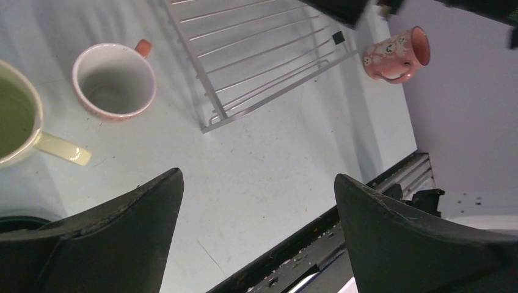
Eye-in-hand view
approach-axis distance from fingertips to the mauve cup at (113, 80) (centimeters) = 16.5
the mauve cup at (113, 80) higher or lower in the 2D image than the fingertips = higher
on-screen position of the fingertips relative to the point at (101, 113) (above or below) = below
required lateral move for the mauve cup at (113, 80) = left
